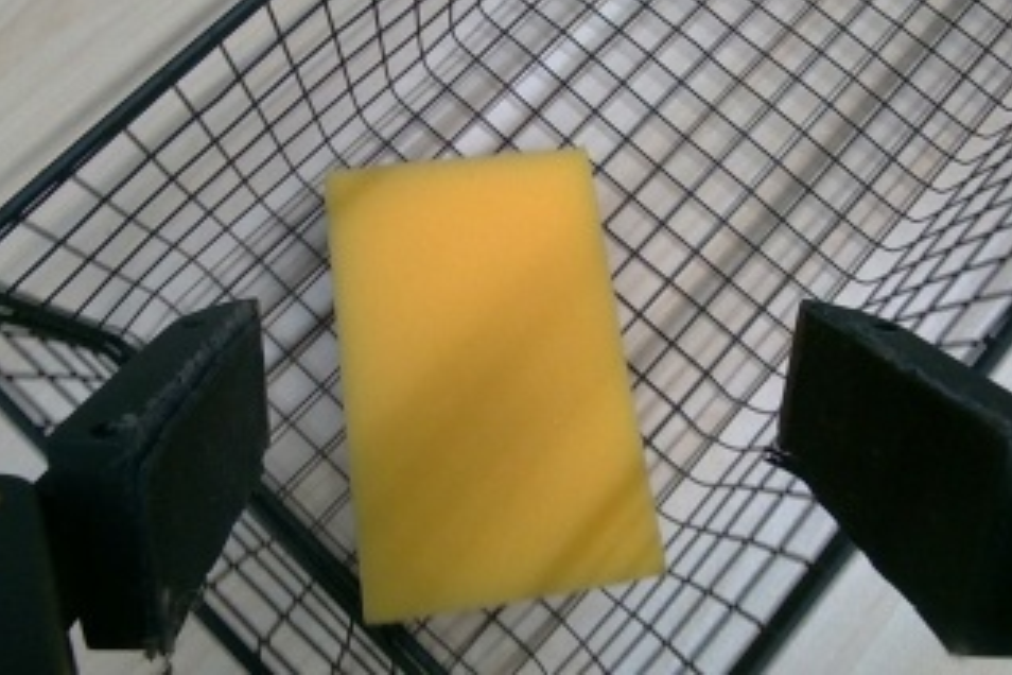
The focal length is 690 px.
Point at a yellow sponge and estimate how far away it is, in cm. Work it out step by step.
Location: (501, 476)
Opposite edges: (446, 164), (516, 598)
Size in pixels = √((516 − 446)² + (598 − 164)²) = 440 px
Actual size ≈ 10.4 cm
Depth = focal length × actual size ÷ size in pixels = 690 × 10.4 ÷ 440 = 16.3 cm
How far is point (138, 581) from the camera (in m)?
0.065
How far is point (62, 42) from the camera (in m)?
0.216
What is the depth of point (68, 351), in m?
0.195
